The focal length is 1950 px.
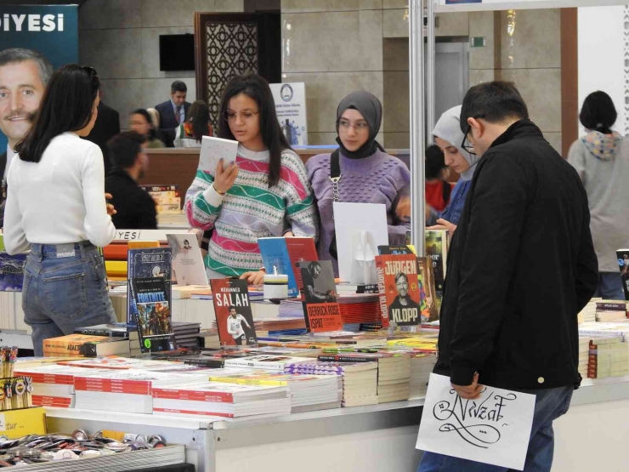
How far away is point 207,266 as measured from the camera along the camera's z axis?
8054 millimetres

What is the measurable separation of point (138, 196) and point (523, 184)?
5404mm

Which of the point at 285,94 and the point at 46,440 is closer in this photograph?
the point at 46,440

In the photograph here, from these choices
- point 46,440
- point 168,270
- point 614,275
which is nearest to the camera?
point 46,440

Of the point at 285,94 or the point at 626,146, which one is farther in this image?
the point at 285,94

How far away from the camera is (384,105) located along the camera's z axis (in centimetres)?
2243

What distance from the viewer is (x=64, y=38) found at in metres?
16.0

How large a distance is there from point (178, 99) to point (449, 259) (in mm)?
21589

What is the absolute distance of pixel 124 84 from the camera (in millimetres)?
28862

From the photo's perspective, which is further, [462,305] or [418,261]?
[418,261]

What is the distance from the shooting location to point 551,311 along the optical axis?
4562 millimetres

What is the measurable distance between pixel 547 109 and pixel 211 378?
582 inches

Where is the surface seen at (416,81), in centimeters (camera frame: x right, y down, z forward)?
(34, -51, 640)

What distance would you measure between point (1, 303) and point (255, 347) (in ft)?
9.83

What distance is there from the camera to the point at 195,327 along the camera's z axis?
226 inches

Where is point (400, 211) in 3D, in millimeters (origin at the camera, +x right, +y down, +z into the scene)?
(364, -104, 8236)

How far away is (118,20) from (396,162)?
2069 centimetres

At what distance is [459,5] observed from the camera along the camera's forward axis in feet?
21.1

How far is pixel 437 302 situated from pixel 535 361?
2004 millimetres

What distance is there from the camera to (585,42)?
11620mm

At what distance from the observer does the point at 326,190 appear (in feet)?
27.0

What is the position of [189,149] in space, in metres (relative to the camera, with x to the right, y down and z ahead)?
(-1.37, -0.95, 21.35)

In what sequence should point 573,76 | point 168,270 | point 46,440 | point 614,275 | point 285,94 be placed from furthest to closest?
point 285,94 > point 573,76 > point 614,275 > point 168,270 > point 46,440
